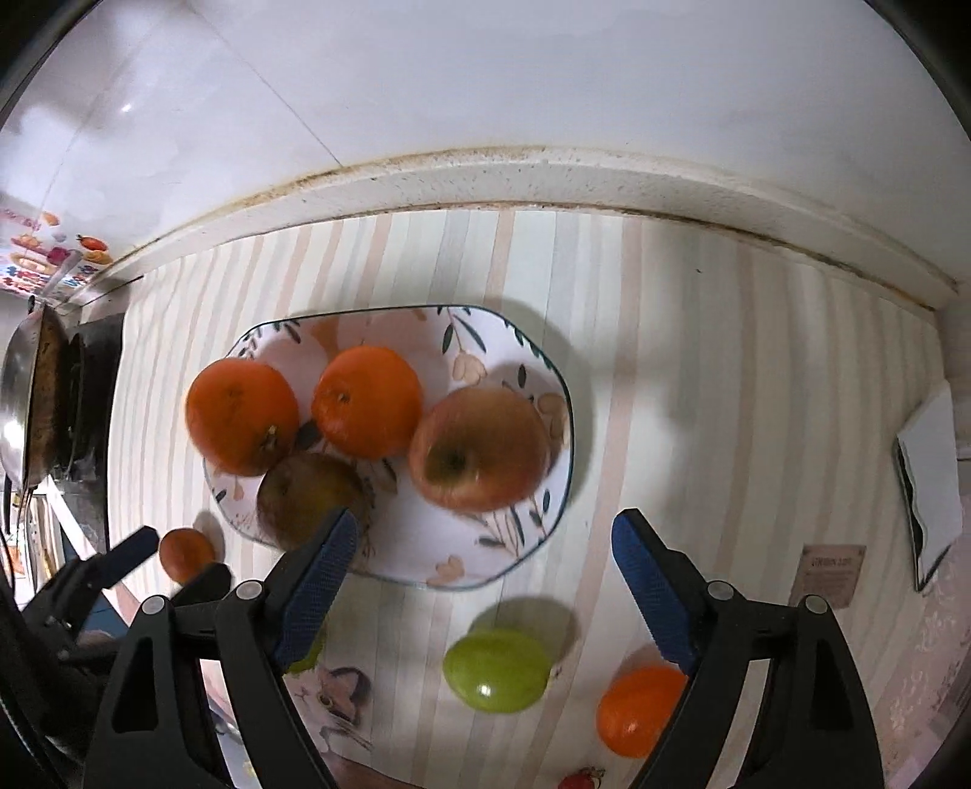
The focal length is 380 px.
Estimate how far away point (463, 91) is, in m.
0.144
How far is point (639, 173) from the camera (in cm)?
17.5
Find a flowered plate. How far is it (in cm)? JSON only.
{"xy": [522, 535], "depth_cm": 18.5}
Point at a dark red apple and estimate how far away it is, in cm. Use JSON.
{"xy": [310, 499], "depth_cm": 17.3}
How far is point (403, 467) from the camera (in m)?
0.220
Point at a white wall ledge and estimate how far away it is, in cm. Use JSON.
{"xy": [547, 182], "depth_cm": 20.4}
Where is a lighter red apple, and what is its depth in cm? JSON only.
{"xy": [480, 448], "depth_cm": 14.7}
